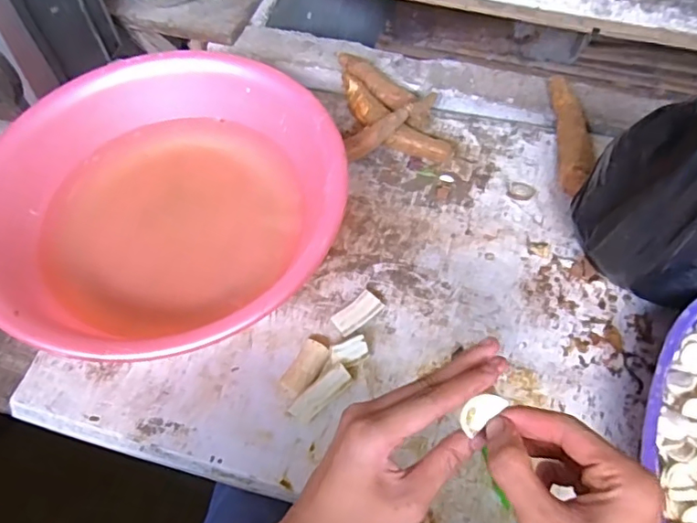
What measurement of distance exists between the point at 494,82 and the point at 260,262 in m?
0.443

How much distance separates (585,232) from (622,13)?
44.4 cm

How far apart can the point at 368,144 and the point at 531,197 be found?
222mm

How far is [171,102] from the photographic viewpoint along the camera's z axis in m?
0.705

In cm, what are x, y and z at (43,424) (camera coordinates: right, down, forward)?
(-33.3, 17.8, 57.5)

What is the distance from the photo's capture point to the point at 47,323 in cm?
53.3

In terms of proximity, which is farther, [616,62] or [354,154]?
[616,62]

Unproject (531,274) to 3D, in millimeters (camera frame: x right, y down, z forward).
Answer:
(217, 16, 647)

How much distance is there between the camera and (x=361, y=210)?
0.699m

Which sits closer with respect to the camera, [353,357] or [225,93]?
[353,357]

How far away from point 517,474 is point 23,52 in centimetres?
78.6

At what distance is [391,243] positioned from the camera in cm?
67.4

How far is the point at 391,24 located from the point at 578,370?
1.337m

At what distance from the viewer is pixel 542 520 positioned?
0.899ft

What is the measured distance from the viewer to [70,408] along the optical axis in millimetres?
572

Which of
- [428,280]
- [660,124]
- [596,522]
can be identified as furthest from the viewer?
[428,280]

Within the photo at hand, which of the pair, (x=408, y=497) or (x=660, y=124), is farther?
(x=660, y=124)

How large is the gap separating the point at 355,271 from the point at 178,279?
0.215 meters

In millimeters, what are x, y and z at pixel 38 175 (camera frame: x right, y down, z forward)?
(-382, -107, 650)

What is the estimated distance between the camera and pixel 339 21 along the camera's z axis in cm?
121.9

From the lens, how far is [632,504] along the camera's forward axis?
0.872 ft

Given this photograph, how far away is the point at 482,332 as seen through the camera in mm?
610

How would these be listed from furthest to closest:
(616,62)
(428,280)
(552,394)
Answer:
(616,62) → (428,280) → (552,394)
